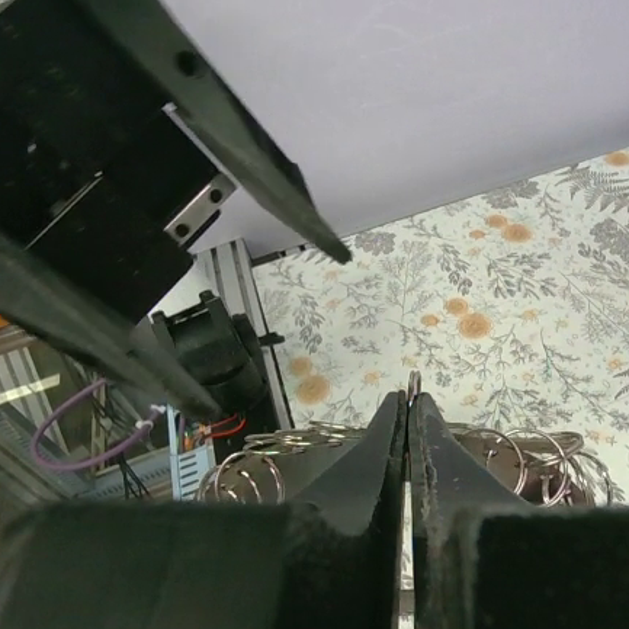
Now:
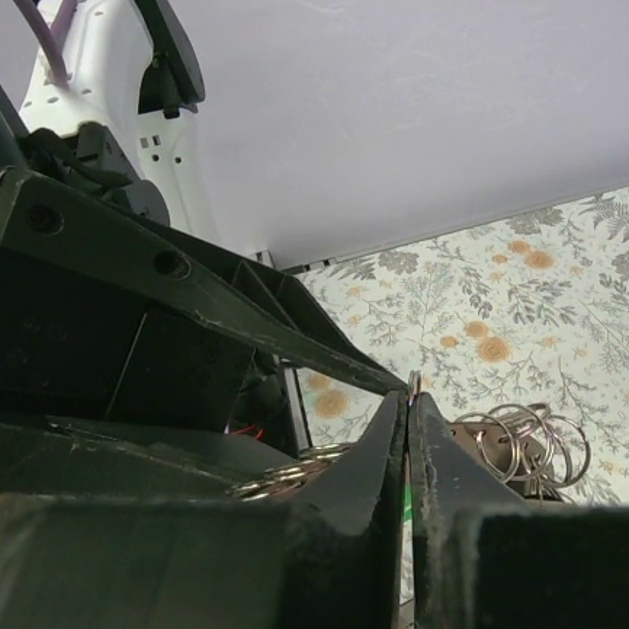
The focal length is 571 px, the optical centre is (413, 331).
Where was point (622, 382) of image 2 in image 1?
[605, 351]
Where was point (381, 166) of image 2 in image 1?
[352, 146]
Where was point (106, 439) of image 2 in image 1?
moved
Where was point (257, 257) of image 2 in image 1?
[231, 246]
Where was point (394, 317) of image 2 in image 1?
[373, 298]
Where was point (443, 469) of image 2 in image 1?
on the gripper
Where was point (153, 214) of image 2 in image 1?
hidden
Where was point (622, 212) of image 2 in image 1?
[598, 181]
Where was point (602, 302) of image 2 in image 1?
[581, 272]
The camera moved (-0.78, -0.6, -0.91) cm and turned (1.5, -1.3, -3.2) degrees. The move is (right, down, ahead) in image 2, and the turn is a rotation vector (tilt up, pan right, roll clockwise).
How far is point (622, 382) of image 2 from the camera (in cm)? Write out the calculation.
Same point in image 1: (605, 351)
Lens distortion: small
With the camera's turn undone = (605, 351) rotated by (-1.5, 1.3, 3.2) degrees = (618, 377)
Shift in y = 377 - 382 = -5 px, too small to triangulate
Estimated depth ≈ 63.0 cm
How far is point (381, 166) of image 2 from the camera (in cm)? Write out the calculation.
Same point in image 1: (352, 146)
Lens distortion: small
With the camera's turn undone = (352, 146) rotated by (-1.5, 1.3, 3.2) degrees = (375, 160)
Shift in x = 375 - 381 = -6 px, too small to triangulate
Estimated depth ≈ 83.3 cm
